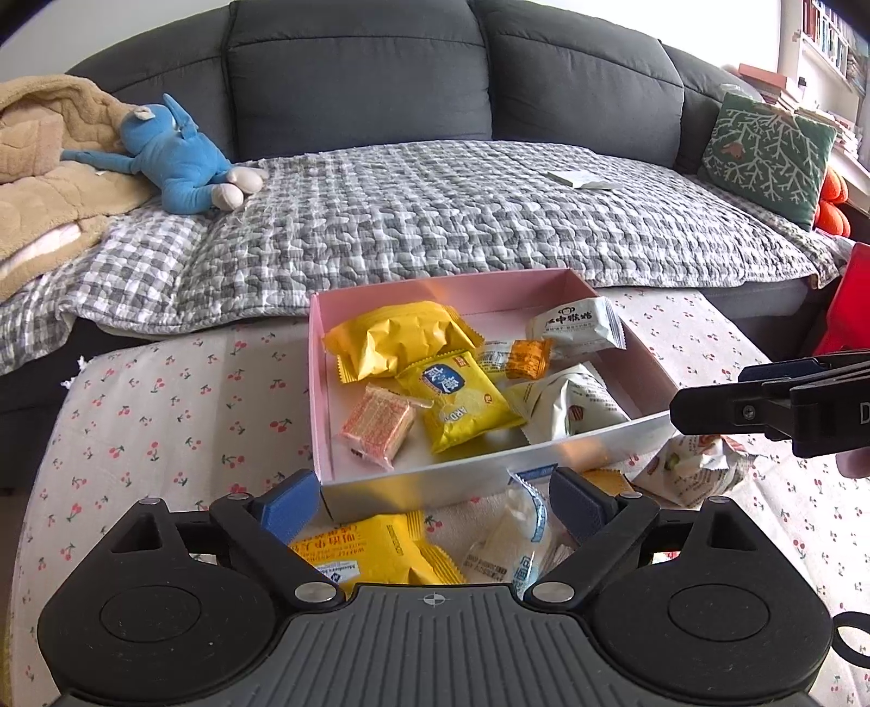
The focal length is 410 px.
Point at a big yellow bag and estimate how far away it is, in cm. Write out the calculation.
Pixel: (397, 337)
Opposite edges: (392, 305), (410, 365)
Apparent span = sqrt((410 - 392)^2 + (365 - 305)^2) = 63 px
Real span ≈ 4.9 cm
Distance from the camera = focal length * real span / apparent span = 410 * 4.9 / 63 = 31.9 cm
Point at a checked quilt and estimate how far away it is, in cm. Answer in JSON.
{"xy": [462, 217], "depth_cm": 43.0}
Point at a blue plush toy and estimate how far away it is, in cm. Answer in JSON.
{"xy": [180, 158], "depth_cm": 48.7}
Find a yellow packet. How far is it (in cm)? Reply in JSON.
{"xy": [374, 549], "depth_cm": 18.6}
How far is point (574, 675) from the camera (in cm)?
4.1
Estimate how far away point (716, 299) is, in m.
0.51
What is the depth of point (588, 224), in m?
0.44
